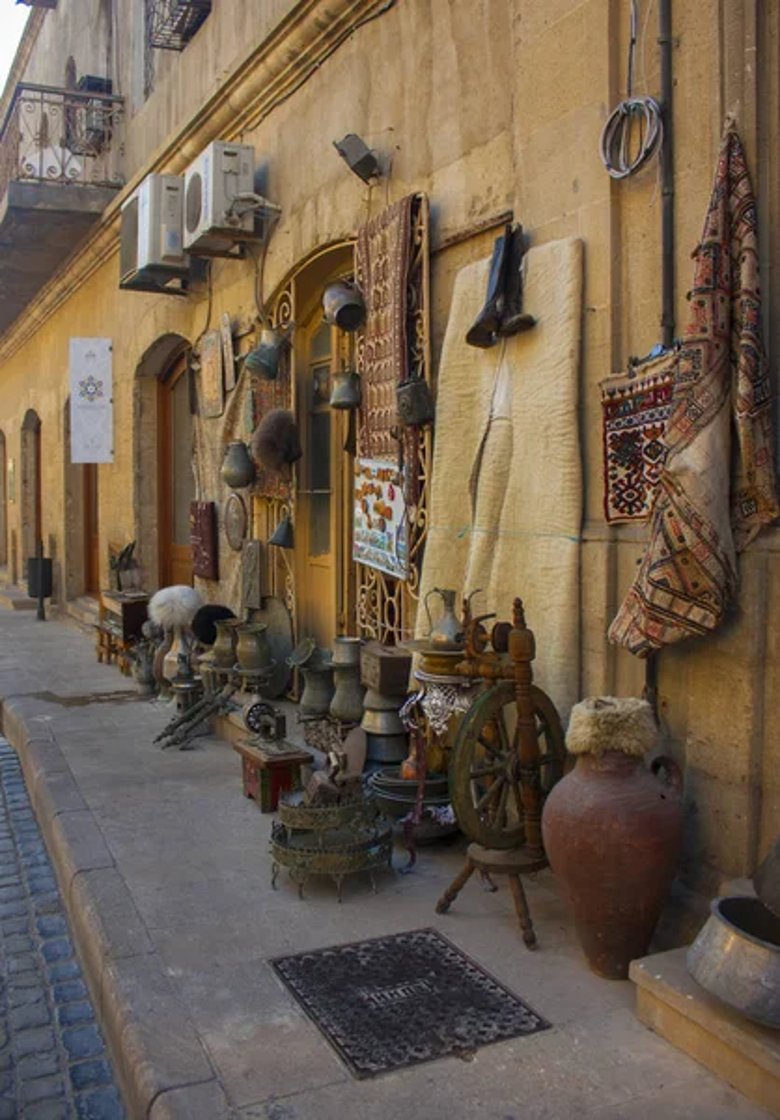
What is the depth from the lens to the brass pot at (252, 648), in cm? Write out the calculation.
Edge pixels: (253, 623), (253, 673)
Physical size parallel to the image plane ≈ 34.9 cm
Apparent size = 673 - 623 = 50 px
Focal length ≈ 1040 px
Depth = focal length · physical size / apparent size = 1040 · 34.9 / 50 = 725.9 cm
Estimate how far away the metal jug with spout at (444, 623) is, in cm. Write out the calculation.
Edge pixels: (440, 588), (447, 649)
Physical size parallel to the image plane ≈ 26.8 cm
Apparent size = √((447 - 440)² + (649 - 588)²) = 61 px
Depth = focal length · physical size / apparent size = 1040 · 26.8 / 61 = 456.9 cm
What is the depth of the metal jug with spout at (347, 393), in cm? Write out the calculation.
Edge pixels: (345, 370), (345, 410)
Physical size parallel to the image plane ≈ 24.5 cm
Apparent size = 410 - 370 = 40 px
Depth = focal length · physical size / apparent size = 1040 · 24.5 / 40 = 637.0 cm
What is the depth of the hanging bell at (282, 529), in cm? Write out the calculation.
Edge pixels: (284, 514), (284, 549)
Physical size parallel to the image plane ≈ 25.4 cm
Apparent size = 549 - 514 = 35 px
Depth = focal length · physical size / apparent size = 1040 · 25.4 / 35 = 754.7 cm
